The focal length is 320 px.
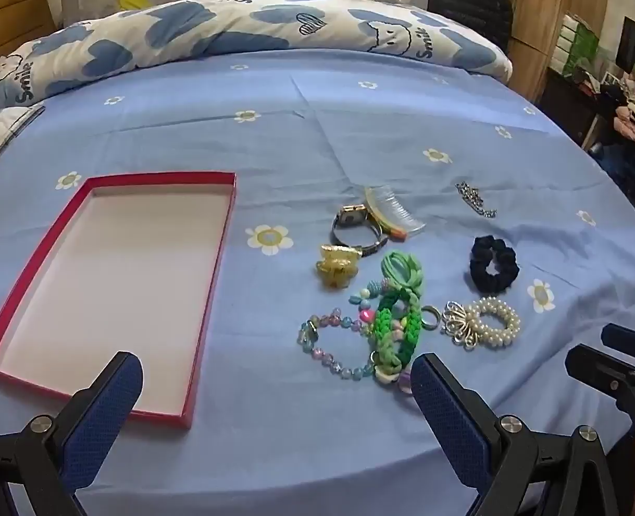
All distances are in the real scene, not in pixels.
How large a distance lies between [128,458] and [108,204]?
1.027ft

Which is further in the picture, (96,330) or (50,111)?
(50,111)

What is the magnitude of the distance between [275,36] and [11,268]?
85.8cm

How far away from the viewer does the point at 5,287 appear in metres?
0.235

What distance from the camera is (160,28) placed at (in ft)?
2.156

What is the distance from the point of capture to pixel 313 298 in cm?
28.7

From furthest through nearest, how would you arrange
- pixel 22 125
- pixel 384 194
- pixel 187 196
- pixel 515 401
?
pixel 22 125 > pixel 384 194 > pixel 187 196 > pixel 515 401

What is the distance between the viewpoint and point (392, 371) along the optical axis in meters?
0.231

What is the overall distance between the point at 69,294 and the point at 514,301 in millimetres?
469

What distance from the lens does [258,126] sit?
0.495 meters

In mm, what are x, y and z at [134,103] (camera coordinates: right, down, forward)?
(-376, -332, 542)

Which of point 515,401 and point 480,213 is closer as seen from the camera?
point 515,401

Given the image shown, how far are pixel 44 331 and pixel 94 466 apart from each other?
0.819 ft

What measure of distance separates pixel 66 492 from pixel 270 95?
0.670m

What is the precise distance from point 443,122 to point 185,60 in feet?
2.353

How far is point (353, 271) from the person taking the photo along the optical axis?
0.998ft

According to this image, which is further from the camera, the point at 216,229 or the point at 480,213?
the point at 480,213

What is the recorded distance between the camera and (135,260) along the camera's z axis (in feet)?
0.953

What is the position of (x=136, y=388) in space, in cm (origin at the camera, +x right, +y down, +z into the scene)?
(-6.2, 4.6, 9.3)

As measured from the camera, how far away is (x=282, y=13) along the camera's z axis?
75.6cm

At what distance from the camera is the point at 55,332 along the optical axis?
21.7 cm

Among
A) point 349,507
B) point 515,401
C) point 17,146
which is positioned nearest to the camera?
point 349,507

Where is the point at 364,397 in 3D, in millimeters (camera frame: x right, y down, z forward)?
(38, 105, 226)
